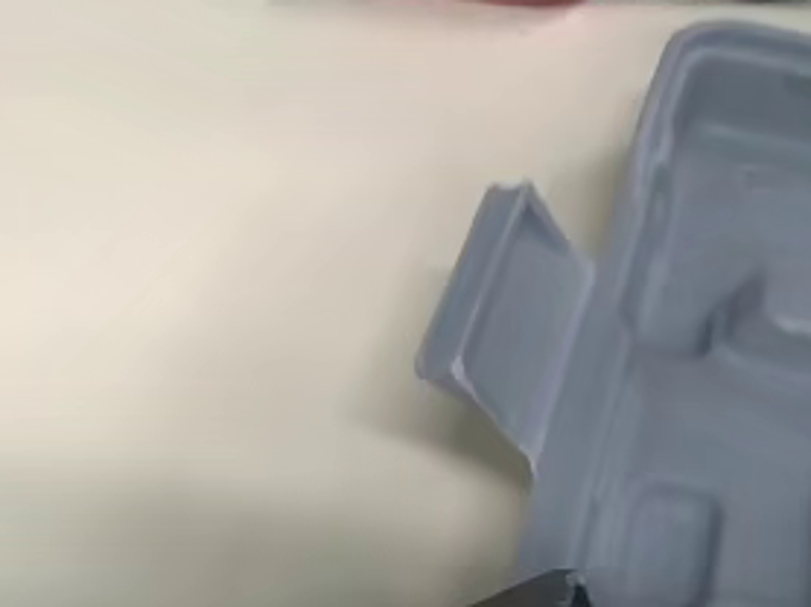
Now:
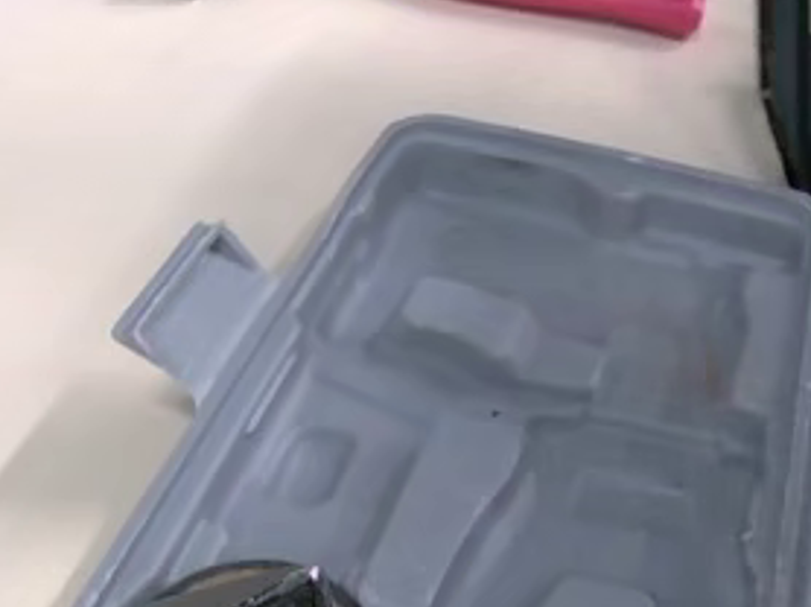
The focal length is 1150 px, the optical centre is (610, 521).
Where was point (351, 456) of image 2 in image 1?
[722, 529]
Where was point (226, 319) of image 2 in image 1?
[540, 331]
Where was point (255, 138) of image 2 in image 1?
[461, 52]
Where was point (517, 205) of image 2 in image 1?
out of view
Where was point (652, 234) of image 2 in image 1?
out of view
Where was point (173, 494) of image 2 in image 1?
out of view
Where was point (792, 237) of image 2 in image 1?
out of view
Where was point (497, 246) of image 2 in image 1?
out of view
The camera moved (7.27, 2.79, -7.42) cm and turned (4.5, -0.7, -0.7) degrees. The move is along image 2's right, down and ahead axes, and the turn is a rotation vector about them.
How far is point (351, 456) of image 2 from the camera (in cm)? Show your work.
Match in image 1: (722, 529)
Lens distortion: small
With the camera's turn undone = (722, 529) rotated by (-4.5, 0.7, 0.7) degrees = (736, 621)
Disparity in x = 736 - 351 = 385 px
Pixels from centre = 736 - 610 = 126 px
Depth = (focal length * move right - pixels from centre * move ahead) / disparity = (1150 * 7.27 - 126 * (-7.42)) / 385 = (8360.5 - (-934.92)) / 385 = 9295.42 / 385 = 24.1 cm
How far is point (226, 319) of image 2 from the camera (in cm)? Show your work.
Match in image 1: (540, 331)
Lens distortion: small
With the camera's turn undone = (540, 331) rotated by (-4.5, 0.7, 0.7) degrees = (556, 422)
Disparity in x = 556 - 226 = 330 px
Pixels from centre = 556 - 610 = -54 px
Depth = (focal length * move right - pixels from centre * move ahead) / disparity = (1150 * 7.27 - (-54) * (-7.42)) / 330 = (8360.5 - 400.68) / 330 = 7959.82 / 330 = 24.1 cm
